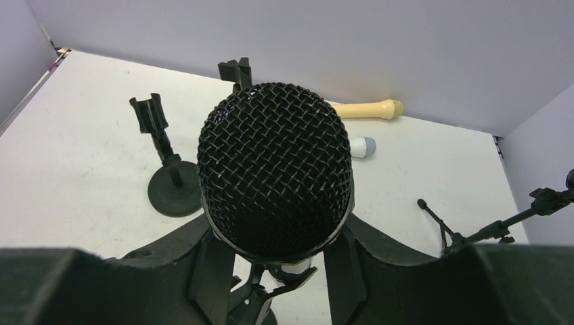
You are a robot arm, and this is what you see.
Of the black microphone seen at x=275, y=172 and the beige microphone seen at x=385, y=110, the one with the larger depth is the beige microphone.
